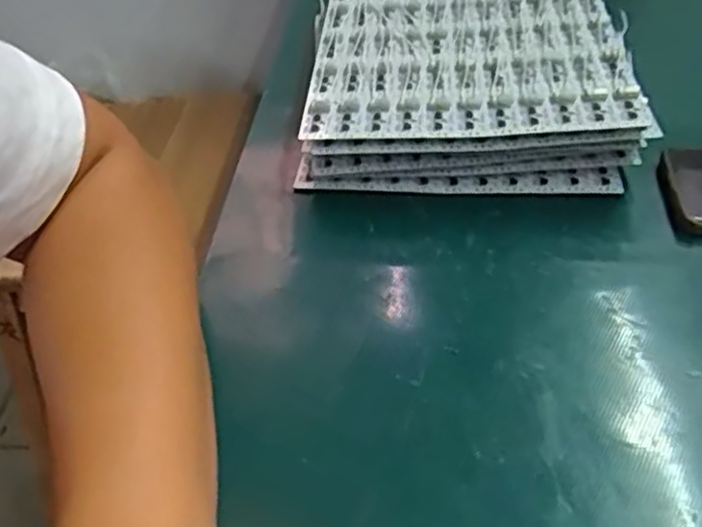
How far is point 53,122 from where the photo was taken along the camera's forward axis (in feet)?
0.991

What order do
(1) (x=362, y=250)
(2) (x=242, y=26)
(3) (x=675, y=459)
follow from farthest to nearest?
(2) (x=242, y=26), (1) (x=362, y=250), (3) (x=675, y=459)

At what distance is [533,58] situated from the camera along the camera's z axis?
46.7 cm

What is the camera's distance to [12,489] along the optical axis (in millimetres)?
1072

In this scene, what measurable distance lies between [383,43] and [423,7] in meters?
0.061

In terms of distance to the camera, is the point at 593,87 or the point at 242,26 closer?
the point at 593,87

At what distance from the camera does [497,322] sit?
0.365m

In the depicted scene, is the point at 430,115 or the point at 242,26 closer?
the point at 430,115

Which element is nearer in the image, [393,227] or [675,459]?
[675,459]

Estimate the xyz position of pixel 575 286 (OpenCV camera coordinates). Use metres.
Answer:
(0.118, 0.012, 0.385)

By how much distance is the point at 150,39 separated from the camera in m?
1.526

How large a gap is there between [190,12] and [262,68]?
7.35 inches

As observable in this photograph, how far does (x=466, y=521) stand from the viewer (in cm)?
28.9

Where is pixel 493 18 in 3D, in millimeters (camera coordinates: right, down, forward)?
(99, -170, 510)

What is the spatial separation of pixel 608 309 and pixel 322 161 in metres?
0.186

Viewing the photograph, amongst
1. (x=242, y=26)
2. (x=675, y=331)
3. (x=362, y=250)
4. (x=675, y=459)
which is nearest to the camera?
(x=675, y=459)

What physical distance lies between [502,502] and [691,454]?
0.270 ft

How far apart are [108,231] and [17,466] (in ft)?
2.986

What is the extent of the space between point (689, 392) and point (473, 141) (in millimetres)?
179

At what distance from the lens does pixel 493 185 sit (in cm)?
45.4

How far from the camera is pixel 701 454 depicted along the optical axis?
0.987 ft

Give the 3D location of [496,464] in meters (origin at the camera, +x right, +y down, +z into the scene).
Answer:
(0.062, 0.085, 0.309)

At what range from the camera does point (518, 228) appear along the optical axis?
41.9 cm
